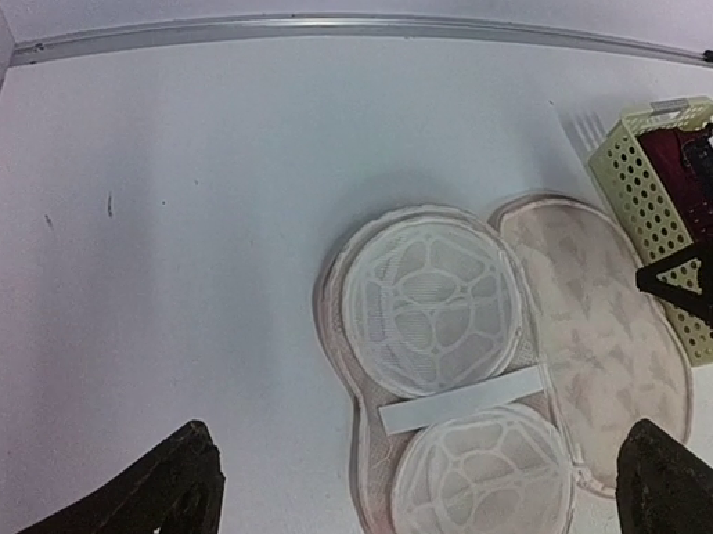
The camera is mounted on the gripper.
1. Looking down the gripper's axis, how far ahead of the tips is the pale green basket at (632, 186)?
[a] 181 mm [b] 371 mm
b
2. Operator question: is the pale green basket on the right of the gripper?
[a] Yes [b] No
a
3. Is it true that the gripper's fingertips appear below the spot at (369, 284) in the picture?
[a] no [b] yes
b
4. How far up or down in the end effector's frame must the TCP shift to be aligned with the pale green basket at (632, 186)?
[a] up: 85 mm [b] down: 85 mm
b
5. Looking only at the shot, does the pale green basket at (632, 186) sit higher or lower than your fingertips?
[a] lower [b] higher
b
